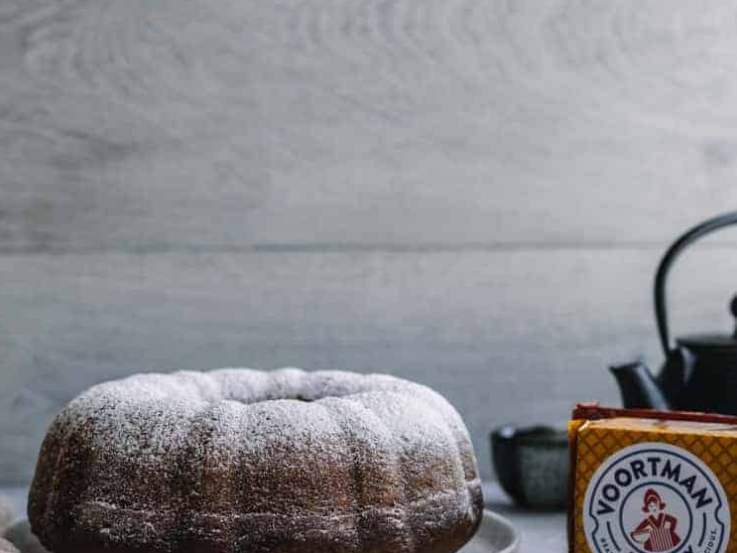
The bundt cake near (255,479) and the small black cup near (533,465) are 0.34 meters apart.
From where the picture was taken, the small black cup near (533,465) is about 1.24 meters away.
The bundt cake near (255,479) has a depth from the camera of 0.95 meters.
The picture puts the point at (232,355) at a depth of 1.38 meters.
